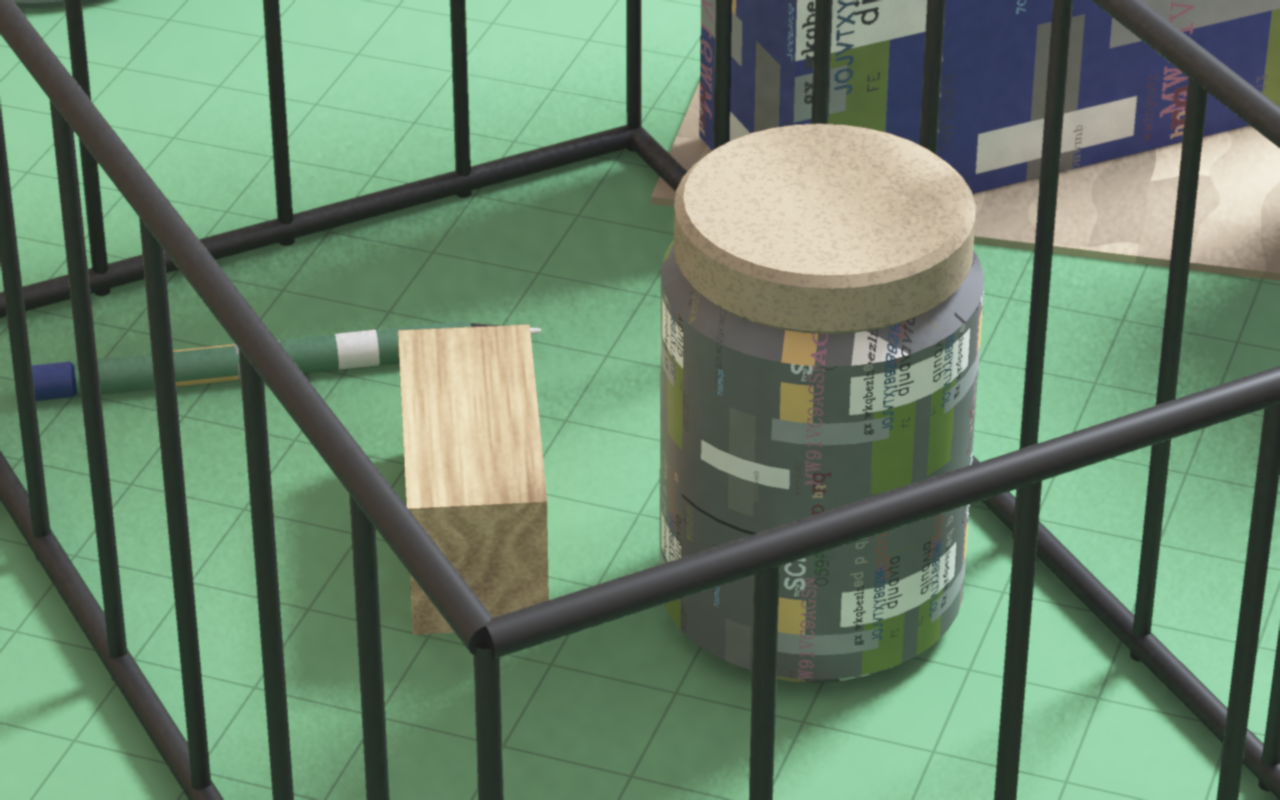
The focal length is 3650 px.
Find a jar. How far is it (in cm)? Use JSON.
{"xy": [819, 386], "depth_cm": 77.8}
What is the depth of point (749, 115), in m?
0.985
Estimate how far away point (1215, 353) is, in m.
0.941
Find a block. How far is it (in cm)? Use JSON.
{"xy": [476, 463], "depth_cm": 84.0}
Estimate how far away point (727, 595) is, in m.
0.819
